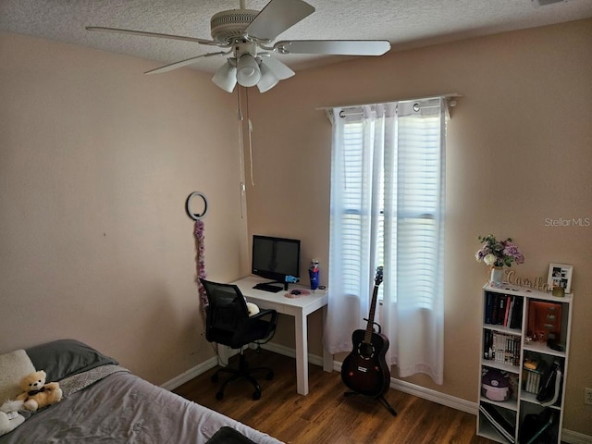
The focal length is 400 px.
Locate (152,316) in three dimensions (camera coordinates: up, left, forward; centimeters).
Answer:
(-74, 112, 314)

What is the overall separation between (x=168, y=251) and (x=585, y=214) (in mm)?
2870

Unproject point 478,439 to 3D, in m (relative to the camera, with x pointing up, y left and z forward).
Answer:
(-1.42, -1.19, 2.61)

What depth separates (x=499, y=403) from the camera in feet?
8.42

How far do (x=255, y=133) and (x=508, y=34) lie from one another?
214 cm

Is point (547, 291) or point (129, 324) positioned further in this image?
point (129, 324)

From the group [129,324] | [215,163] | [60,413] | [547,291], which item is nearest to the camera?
[60,413]

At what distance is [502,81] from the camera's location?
255 cm

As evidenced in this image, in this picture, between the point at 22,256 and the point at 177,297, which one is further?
the point at 177,297

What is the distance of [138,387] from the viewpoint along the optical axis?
227cm

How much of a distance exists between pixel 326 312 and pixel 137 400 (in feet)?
5.56

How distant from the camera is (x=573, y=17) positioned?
7.37ft

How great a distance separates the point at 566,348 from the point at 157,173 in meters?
2.96

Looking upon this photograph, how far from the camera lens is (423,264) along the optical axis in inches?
115

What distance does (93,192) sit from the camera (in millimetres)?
2717

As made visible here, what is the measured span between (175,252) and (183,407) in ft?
4.79

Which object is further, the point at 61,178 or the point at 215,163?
the point at 215,163

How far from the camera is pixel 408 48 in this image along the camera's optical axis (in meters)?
2.82

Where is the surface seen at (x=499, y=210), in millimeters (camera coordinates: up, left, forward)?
(76, -1338, 2639)

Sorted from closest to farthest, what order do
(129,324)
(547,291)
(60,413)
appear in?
(60,413) < (547,291) < (129,324)

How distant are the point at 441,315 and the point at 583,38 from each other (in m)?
1.90

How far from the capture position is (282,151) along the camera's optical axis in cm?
360

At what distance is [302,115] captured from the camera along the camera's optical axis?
3.44 metres
